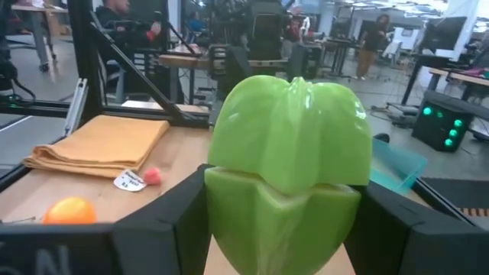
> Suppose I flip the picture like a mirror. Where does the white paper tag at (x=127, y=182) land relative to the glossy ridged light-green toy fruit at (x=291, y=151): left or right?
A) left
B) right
B)
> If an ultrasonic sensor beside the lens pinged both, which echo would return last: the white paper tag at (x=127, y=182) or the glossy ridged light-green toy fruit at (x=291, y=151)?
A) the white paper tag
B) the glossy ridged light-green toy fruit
A)
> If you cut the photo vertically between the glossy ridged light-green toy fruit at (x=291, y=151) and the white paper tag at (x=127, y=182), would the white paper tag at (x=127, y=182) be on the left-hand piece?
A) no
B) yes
B)
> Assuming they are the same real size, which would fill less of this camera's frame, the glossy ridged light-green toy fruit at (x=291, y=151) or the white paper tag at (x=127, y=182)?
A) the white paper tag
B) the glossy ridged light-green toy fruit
A)
